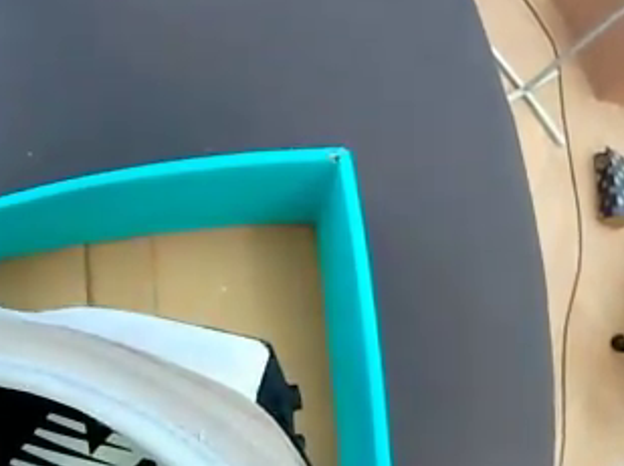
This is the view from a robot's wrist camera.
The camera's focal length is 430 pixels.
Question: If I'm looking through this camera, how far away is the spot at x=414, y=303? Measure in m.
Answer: roughly 0.384 m

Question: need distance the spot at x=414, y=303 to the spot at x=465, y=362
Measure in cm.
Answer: roughly 7.7 cm

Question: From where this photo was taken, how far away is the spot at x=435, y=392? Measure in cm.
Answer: roughly 36.9 cm

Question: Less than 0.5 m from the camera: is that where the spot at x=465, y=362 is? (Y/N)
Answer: Y

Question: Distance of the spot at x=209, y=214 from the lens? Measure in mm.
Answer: roughly 332 mm

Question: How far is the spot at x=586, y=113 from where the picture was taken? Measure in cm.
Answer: roughly 140.2 cm

